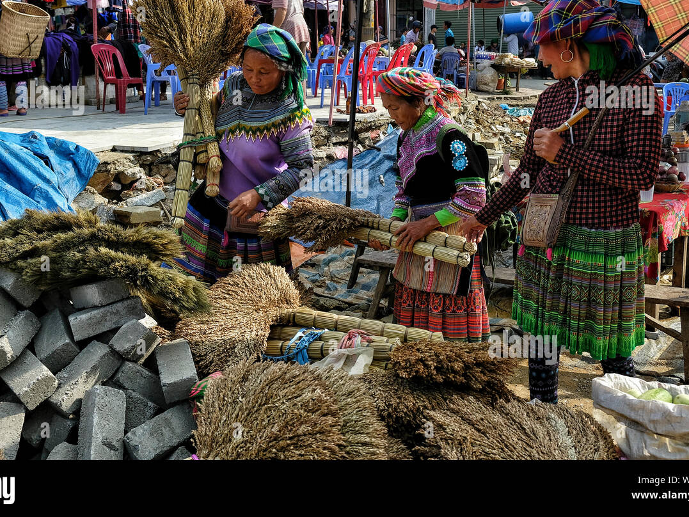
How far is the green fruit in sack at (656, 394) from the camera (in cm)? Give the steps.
Opposite edges: (639, 396), (673, 400)
Actual span ~ 9.7 cm
Span in pixels = sqrt((673 - 639)**2 + (400 - 396)**2) = 34 px
Focal length ~ 650 px
Distance = focal length * actual span / span in pixels = 650 * 9.7 / 34 = 185.4 cm
